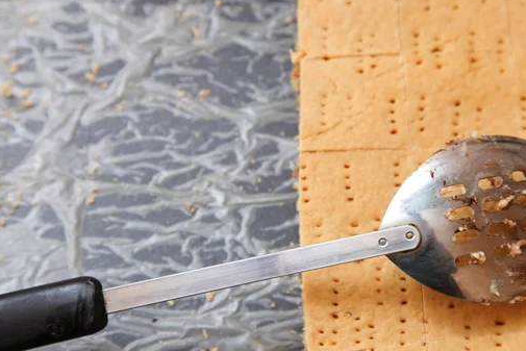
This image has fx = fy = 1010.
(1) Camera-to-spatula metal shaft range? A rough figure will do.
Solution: 476 mm
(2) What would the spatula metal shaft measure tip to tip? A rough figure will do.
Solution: 150 mm
